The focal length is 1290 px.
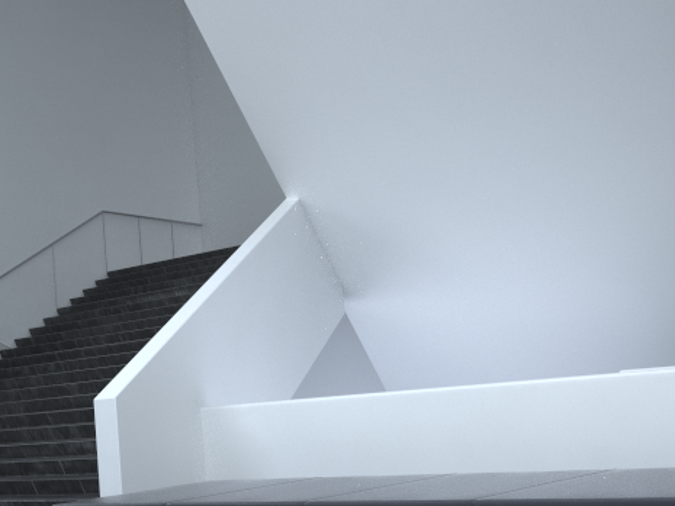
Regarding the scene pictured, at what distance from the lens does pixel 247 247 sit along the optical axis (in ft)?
50.4

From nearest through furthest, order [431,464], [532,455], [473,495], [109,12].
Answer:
1. [473,495]
2. [532,455]
3. [431,464]
4. [109,12]

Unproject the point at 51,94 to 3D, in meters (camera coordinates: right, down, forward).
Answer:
(-4.95, -2.74, 22.13)

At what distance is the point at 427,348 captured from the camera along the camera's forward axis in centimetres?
1886

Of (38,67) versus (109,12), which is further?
(109,12)

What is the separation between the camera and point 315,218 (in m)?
17.4

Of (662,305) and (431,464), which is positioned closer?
(431,464)

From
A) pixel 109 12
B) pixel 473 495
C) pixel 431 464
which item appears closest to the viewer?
pixel 473 495

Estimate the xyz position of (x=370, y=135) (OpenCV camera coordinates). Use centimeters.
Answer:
(39, -137, 1496)

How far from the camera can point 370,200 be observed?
1620 cm

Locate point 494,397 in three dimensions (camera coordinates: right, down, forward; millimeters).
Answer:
(1313, 1215, 10845)

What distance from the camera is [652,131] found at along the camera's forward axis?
12319 millimetres

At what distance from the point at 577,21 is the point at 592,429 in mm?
3770

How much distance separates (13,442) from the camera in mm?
15570

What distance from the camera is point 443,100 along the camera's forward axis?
1366cm

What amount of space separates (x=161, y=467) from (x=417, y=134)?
4.77 m

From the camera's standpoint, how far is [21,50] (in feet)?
70.6

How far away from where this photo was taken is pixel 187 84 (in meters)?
26.3

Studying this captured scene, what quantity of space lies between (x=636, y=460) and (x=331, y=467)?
125 inches

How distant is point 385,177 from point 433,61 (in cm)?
261

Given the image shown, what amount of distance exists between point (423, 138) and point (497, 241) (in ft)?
5.83

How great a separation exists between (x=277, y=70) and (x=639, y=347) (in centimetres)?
551

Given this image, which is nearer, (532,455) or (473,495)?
(473,495)
